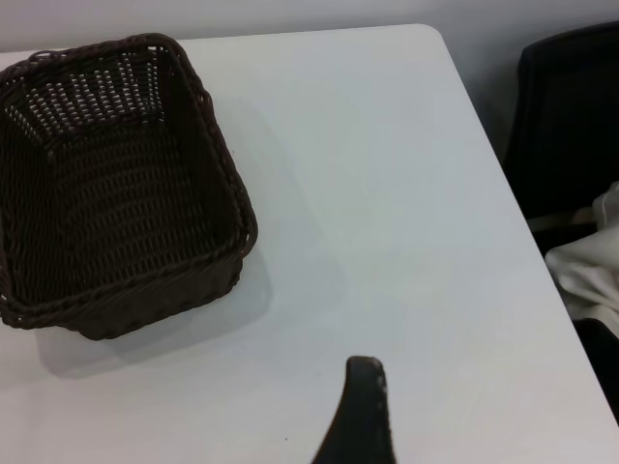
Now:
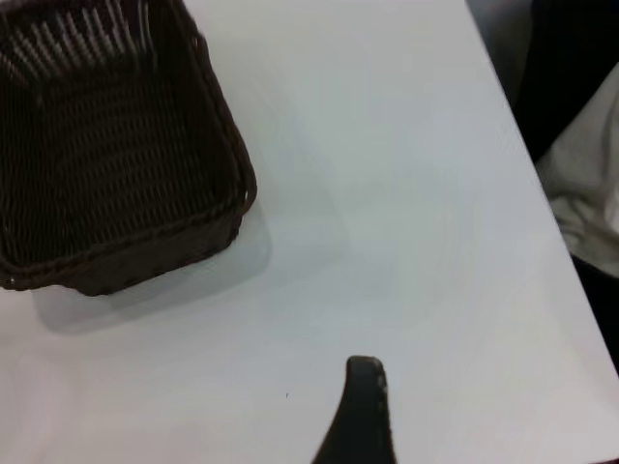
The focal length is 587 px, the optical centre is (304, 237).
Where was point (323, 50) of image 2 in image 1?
[321, 109]
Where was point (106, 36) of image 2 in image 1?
[117, 95]
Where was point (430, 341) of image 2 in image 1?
[429, 384]
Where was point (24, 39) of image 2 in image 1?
[39, 97]
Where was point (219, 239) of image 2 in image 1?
[220, 283]
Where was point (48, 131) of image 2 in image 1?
[59, 183]
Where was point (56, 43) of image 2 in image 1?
[69, 102]
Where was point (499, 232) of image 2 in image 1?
[493, 277]
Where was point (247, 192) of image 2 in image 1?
[248, 235]
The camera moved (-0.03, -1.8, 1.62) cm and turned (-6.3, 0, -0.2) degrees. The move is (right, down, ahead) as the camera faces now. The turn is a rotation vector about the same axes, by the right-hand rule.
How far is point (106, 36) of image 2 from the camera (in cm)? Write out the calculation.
Same point in image 1: (117, 95)
Lens distortion: small
Without the rotation = (117, 95) rotated by (6.3, 0, 0.2) degrees = (111, 24)
Disparity in y = 24 − 36 = -12 px
Pixels from centre = 24 − 237 = -213 px
Depth = (focal length × move down − pixels from centre × move ahead) / disparity = (587 × (-1.8) − (-213) × 1.62) / (-12) = (-1056.6 − (-345.06)) / (-12) = -711.54 / (-12) = 59.3 cm
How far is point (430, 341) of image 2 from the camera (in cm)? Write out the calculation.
Same point in image 1: (429, 384)
Lens distortion: small
Without the rotation = (429, 384) rotated by (6.3, 0, 0.2) degrees = (426, 317)
Disparity in y = 317 − 341 = -24 px
Pixels from centre = 317 − 237 = 80 px
Depth = (focal length × move down − pixels from centre × move ahead) / disparity = (587 × (-1.8) − 80 × 1.62) / (-24) = (-1056.6 − 129.6) / (-24) = -1186.2 / (-24) = 49.4 cm
